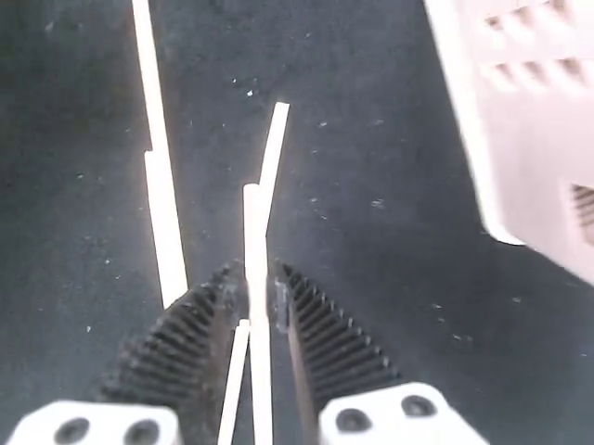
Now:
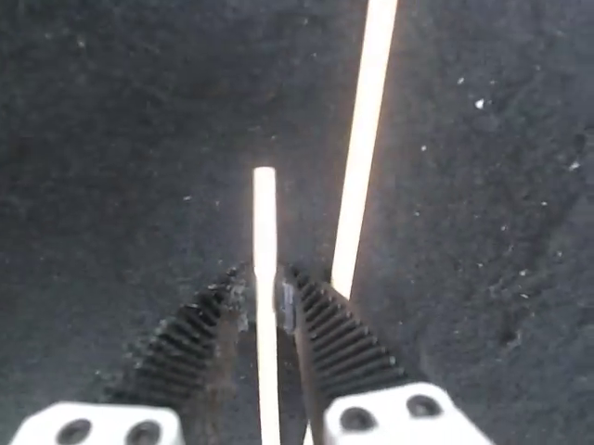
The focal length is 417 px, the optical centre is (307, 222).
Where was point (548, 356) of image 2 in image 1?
[353, 256]
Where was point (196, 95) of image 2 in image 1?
[66, 110]
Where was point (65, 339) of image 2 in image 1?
[14, 291]
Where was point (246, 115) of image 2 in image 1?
[99, 117]
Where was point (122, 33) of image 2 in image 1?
[17, 81]
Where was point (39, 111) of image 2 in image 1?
out of view
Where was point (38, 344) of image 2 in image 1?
out of view
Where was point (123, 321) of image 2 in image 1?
[50, 271]
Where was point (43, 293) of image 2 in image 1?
out of view
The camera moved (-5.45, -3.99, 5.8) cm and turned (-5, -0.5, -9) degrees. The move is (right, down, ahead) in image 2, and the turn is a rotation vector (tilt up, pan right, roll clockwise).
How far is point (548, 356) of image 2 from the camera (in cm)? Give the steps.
Match in image 1: (353, 256)
Lens distortion: small
Without the rotation = (353, 256) rotated by (5, 0.5, 9) degrees = (353, 227)
Disparity in x = 353 - 548 = -195 px
Pixels from centre = 353 - 307 = 46 px
Depth = (focal length × move right - pixels from centre × move ahead) / disparity = (417 × (-5.45) - 46 × 5.8) / (-195) = (-2272.65 - 266.8) / (-195) = -2539.45 / (-195) = 13.0 cm
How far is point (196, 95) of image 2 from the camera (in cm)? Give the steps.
Match in image 1: (66, 110)
Lens distortion: small
Without the rotation = (66, 110) rotated by (5, 0.5, 9) degrees = (87, 33)
Disparity in x = 87 - 196 = -109 px
Pixels from centre = 87 - 307 = -220 px
Depth = (focal length × move right - pixels from centre × move ahead) / disparity = (417 × (-5.45) - (-220) × 5.8) / (-109) = (-2272.65 - (-1276)) / (-109) = -996.65 / (-109) = 9.1 cm
